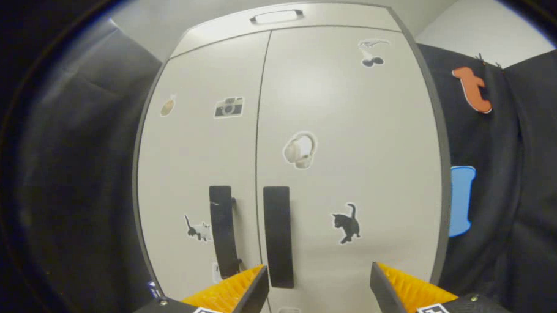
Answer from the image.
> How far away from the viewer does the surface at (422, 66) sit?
around 22.8 cm
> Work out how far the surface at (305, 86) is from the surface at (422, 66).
around 20.2 cm
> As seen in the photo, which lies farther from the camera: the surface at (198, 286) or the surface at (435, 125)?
the surface at (198, 286)
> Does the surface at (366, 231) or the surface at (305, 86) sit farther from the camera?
the surface at (305, 86)
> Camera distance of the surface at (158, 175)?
around 30.6 cm
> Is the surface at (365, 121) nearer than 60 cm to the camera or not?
yep
